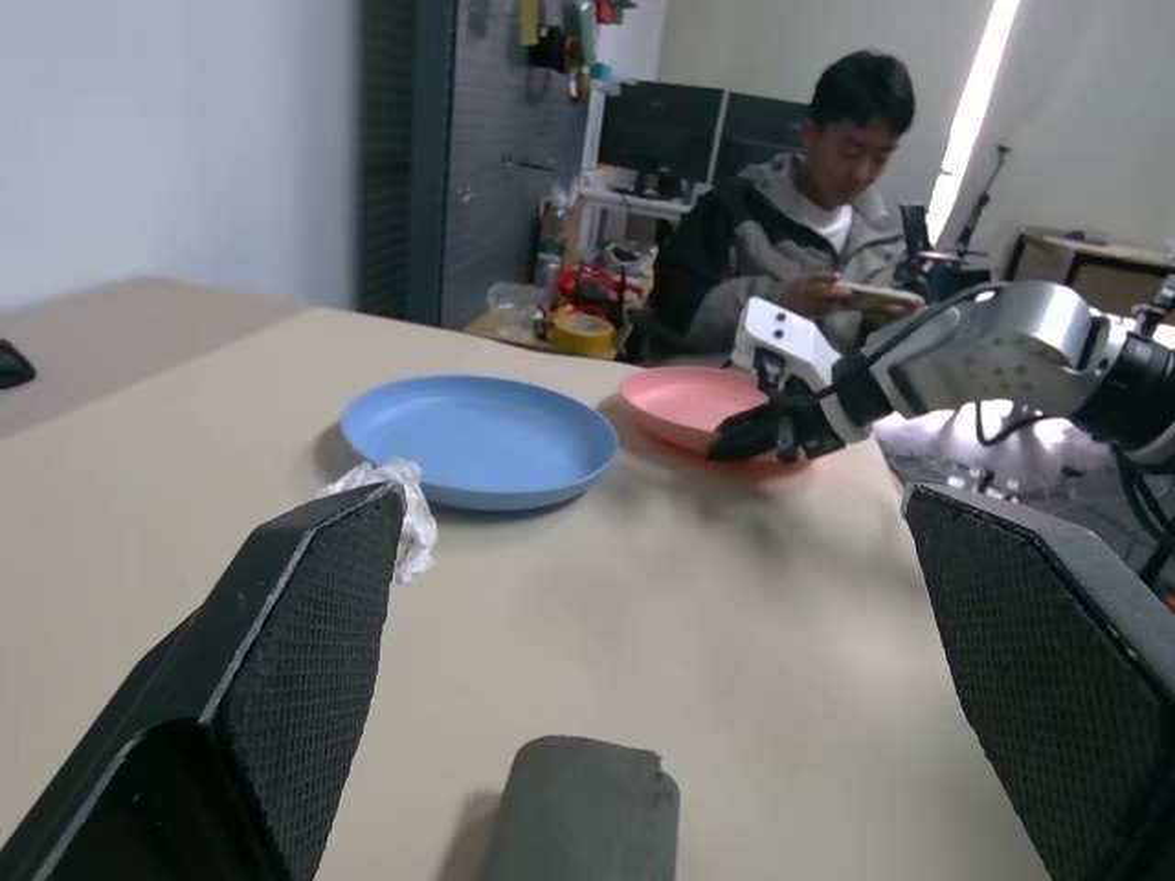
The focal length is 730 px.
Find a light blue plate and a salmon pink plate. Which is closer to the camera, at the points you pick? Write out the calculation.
Light blue plate: pixel (500, 445), depth: about 53.1 cm
Salmon pink plate: pixel (680, 404), depth: about 66.6 cm
Depths: 53.1 < 66.6
Closer: light blue plate
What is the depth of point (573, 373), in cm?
71.0
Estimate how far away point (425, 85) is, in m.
1.05
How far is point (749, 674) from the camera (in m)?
0.35
